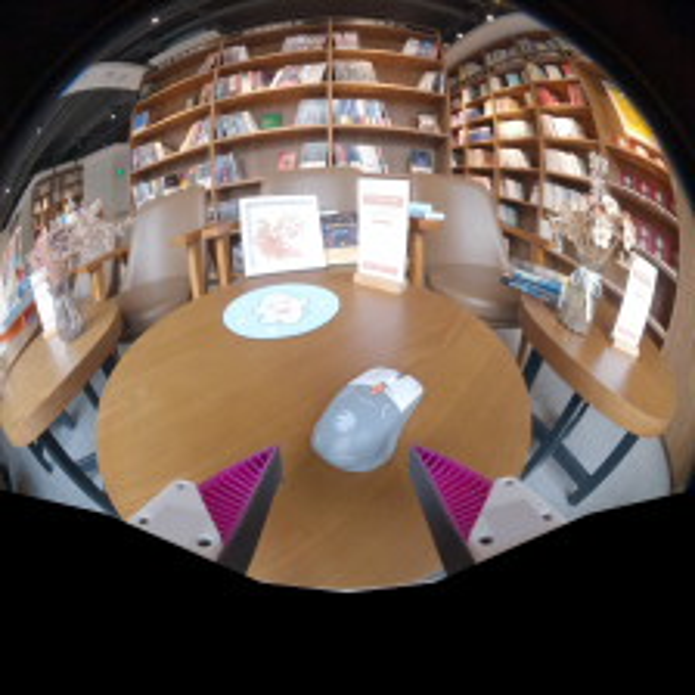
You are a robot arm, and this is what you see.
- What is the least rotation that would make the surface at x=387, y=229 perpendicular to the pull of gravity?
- 89 degrees
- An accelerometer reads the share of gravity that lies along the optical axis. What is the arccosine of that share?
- 56 degrees
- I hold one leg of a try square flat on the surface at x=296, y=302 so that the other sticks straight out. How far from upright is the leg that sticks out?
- 1 degree
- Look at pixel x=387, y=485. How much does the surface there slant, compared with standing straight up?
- 90 degrees
